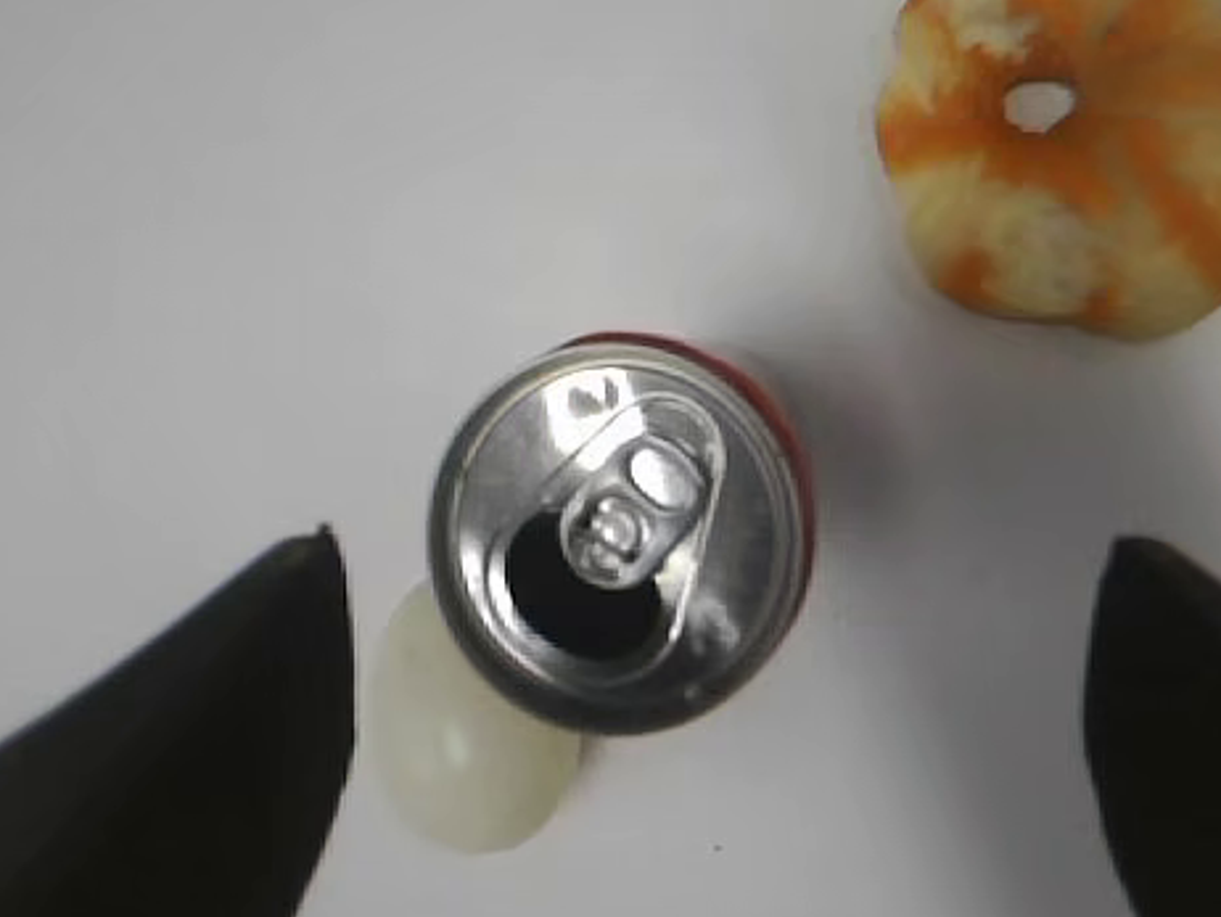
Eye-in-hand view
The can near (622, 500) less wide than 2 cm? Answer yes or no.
no
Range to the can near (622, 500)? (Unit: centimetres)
18.5 cm
